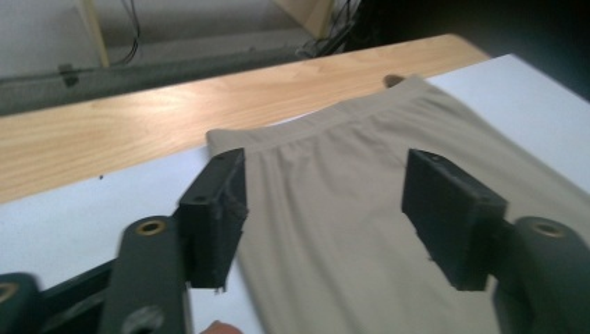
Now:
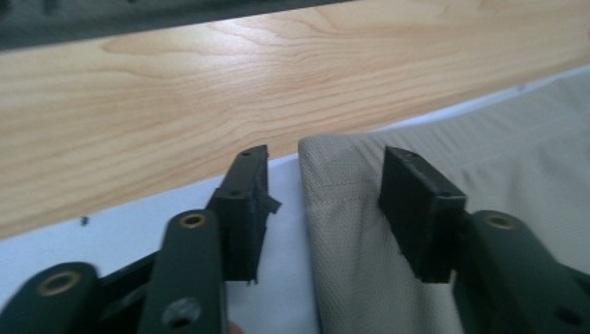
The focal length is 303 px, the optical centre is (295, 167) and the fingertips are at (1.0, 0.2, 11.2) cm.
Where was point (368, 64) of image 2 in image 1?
[250, 105]
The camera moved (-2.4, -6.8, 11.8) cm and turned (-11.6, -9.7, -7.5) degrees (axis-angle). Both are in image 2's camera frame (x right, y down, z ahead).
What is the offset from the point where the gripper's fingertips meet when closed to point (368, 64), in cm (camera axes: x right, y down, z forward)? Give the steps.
Same point in image 1: (250, 105)
Lens distortion: small
Corrected for the turn = (250, 105) rotated by (11.6, 9.7, 7.5) degrees = (314, 36)
Disparity in x = 314 − 368 = -54 px
Pixels from centre = 314 − 295 = 19 px
Depth = (focal length × move right − pixels from centre × move ahead) / disparity = (303 × (-2.4) − 19 × 11.8) / (-54) = (-727.2 − 224.2) / (-54) = -951.4 / (-54) = 17.6 cm
Right of the camera = (x − centre x) × depth / focal length = (368 − 295) × 17.6 / 303 = 4.2 cm
Down from the camera = (y − centre y) × depth / focal length = (64 − 167) × 17.6 / 303 = -6.0 cm
Offset = (right, down, depth) − fingertips = (4.2, -6.0, 17.6) − (1.0, 0.2, 11.2) = (3.2, -6.2, 6.4) cm
Is that point where the fingertips would close? no
